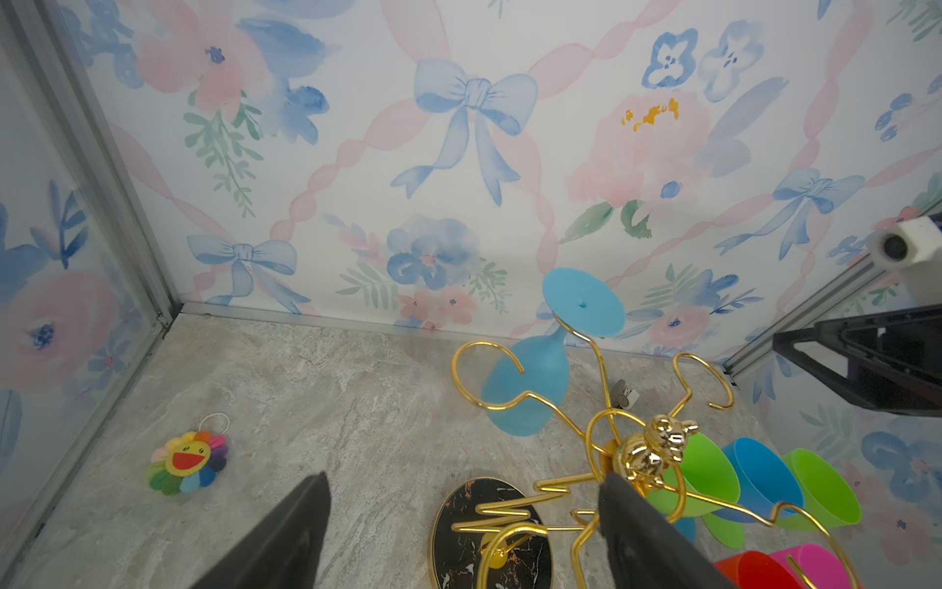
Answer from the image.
Is there more horizontal room between the red cup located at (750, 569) and the right edge of the photo than between it and the left edge?
Answer: No.
Would the red cup have to move rightward in the picture to reach its centre?
Answer: No.
